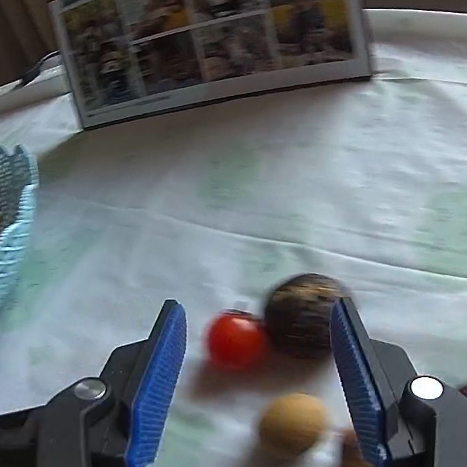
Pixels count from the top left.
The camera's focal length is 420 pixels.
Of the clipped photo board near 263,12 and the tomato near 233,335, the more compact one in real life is the tomato.
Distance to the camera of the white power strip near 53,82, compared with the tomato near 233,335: farther.
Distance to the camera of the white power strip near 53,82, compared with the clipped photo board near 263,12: farther.
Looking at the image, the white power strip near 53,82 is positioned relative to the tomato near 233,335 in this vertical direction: up.
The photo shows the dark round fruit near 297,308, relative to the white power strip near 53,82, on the right.
